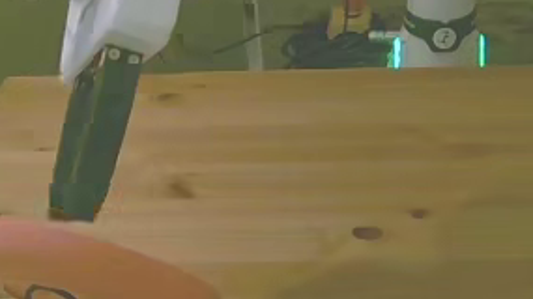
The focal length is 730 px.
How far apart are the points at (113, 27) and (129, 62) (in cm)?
3.4
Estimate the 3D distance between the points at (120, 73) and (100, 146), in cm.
4.3
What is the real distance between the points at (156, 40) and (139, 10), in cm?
1.9
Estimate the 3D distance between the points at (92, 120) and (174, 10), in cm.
8.0
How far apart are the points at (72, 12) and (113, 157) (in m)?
0.180
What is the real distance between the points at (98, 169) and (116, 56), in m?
0.065
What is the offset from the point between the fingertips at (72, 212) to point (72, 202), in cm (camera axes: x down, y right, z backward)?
-1.1, 1.6, 4.5
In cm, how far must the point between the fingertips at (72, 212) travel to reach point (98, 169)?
5.8
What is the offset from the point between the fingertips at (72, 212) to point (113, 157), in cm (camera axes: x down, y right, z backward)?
-3.6, 3.7, 3.7
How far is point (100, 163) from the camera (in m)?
0.419
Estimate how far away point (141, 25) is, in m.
0.391
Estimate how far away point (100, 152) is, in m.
0.419
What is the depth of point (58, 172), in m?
0.495
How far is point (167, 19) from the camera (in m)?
0.396
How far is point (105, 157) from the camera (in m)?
0.420
